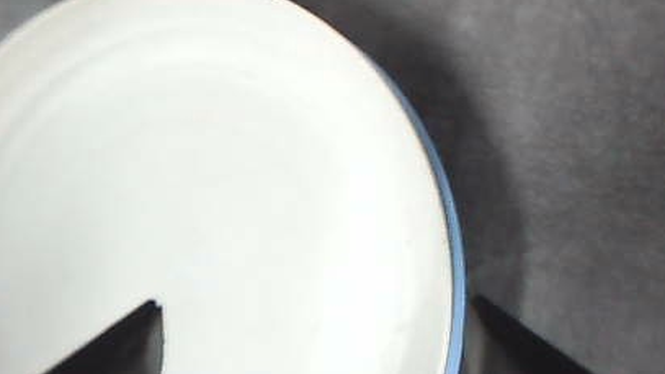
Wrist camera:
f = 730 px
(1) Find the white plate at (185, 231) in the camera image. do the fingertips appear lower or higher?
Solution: Lower.
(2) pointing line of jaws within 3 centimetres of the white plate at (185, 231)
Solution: Nope.
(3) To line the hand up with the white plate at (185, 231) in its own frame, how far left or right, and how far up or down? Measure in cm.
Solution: 4.4 centimetres left; 4.9 centimetres down.
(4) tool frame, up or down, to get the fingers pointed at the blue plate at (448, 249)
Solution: Down.
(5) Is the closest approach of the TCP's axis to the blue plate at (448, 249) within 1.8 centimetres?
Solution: Nope.
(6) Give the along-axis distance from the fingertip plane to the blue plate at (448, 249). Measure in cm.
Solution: 6.9 centimetres forward.
